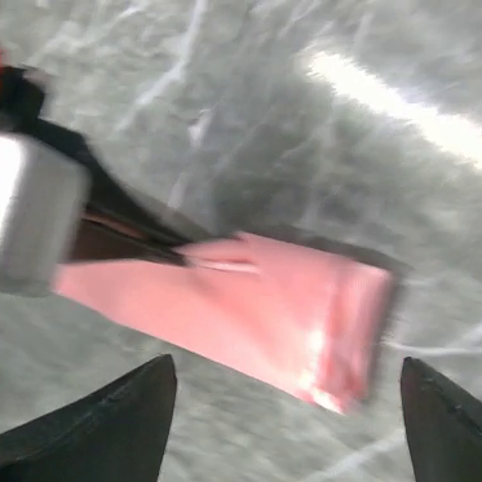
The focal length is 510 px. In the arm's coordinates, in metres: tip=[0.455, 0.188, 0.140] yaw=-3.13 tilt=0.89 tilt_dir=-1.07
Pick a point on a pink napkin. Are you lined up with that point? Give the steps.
Pink napkin: at (286, 313)
Where the gripper would land if it went straight down: (416, 318)
Offset right in the image ≈ -0.066 m
Offset up in the image ≈ 0.001 m
Image right, in the arm's axes = (cos(yaw), sin(yaw)) = (cos(-3.13), sin(-3.13)) = (-1.000, -0.012)
Image up, in the arm's axes = (-sin(yaw), cos(yaw)) = (0.012, -1.000)
Move = offset right * image right + offset up * image up = -0.066 * (-1.000, -0.012) + 0.001 * (0.012, -1.000) = (0.066, 0.000) m
Goal = tip + move = (0.455, 0.188) + (0.066, 0.000) = (0.521, 0.188) m
Length of the move = sqrt(0.066^2 + 0.000^2) = 0.066 m
Lined up (within 0.02 m)? 0.066 >= 0.02, so no
